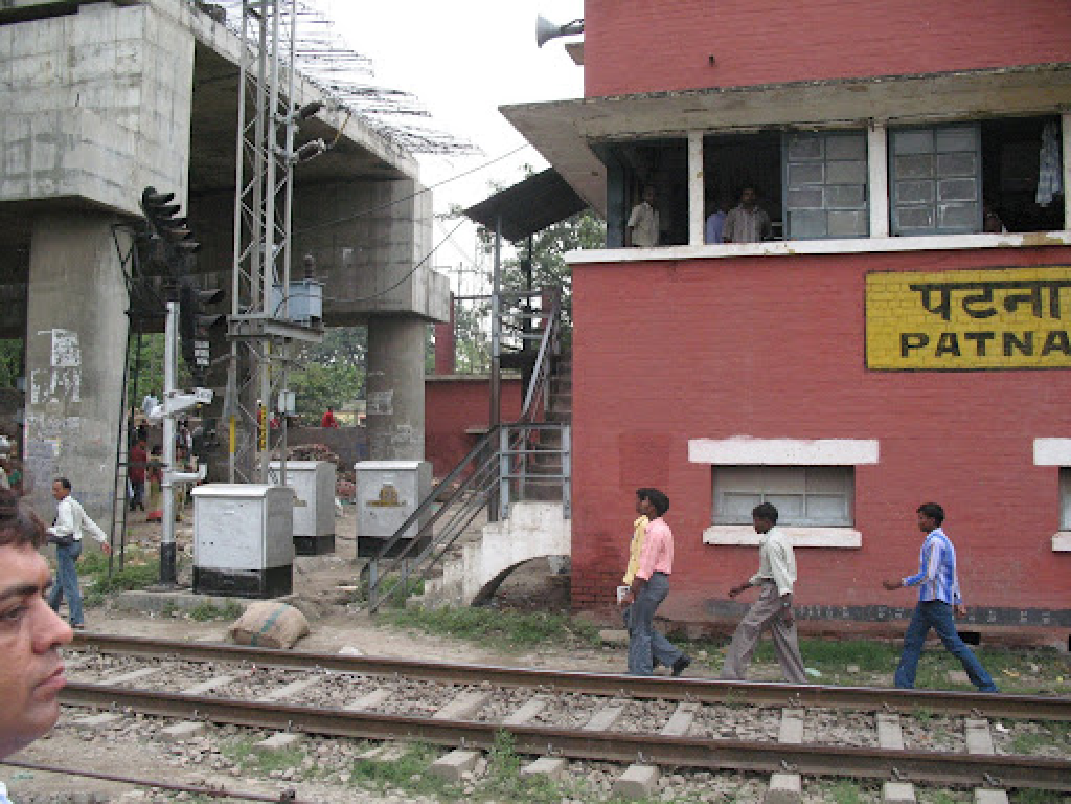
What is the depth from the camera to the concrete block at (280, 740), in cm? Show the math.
Opposite edges: (253, 745), (301, 737)
Physical size parallel to the image plane ~ 33.9 cm
Size in the image = sqrt((301 - 253)**2 + (745 - 737)**2) = 49 px
Focal length ~ 990 px
Distance from the camera = focal length * physical size / size in the image = 990 * 33.9 / 49 = 684.9 cm
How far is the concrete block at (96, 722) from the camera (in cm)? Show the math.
Opposite edges: (71, 726), (123, 716)
Physical size parallel to the image plane ~ 40.3 cm
Size in the image = sqrt((123 - 71)**2 + (726 - 716)**2) = 53 px
Distance from the camera = focal length * physical size / size in the image = 990 * 40.3 / 53 = 752.8 cm
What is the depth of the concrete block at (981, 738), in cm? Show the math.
Opposite edges: (979, 719), (979, 754)
Physical size parallel to the image plane ~ 24.6 cm
Size in the image = 754 - 719 = 35 px
Distance from the camera = focal length * physical size / size in the image = 990 * 24.6 / 35 = 695.8 cm
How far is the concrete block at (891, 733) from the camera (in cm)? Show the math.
Opposite edges: (889, 713), (889, 749)
Physical size parallel to the image plane ~ 25.5 cm
Size in the image = 749 - 713 = 36 px
Distance from the camera = focal length * physical size / size in the image = 990 * 25.5 / 36 = 701.2 cm
